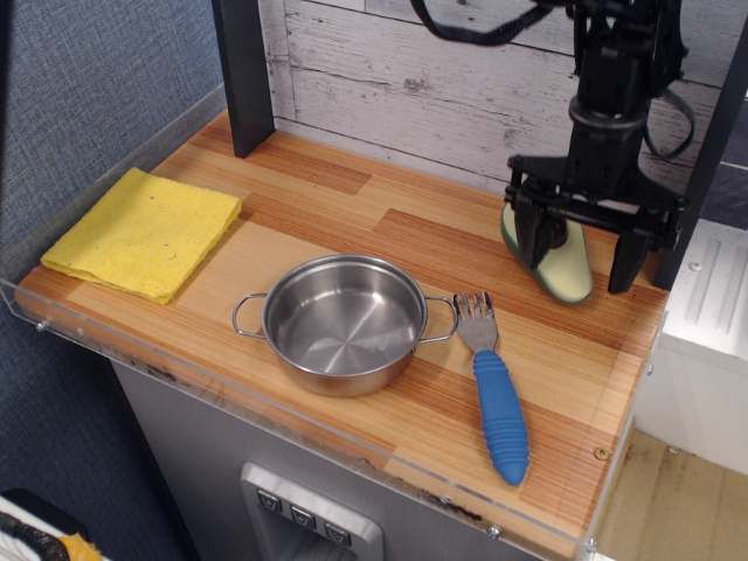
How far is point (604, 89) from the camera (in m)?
0.36
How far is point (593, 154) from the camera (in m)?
0.38
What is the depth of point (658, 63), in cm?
34.1
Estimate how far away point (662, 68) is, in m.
0.35
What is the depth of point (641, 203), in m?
0.39
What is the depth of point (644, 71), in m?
0.35
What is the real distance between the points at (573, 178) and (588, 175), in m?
0.009
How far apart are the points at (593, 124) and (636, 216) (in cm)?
7.1
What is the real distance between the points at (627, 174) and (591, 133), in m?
0.04
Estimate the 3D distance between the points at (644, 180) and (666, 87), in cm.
5.6
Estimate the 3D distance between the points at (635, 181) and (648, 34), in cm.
8.0
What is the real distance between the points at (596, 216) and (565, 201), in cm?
2.1
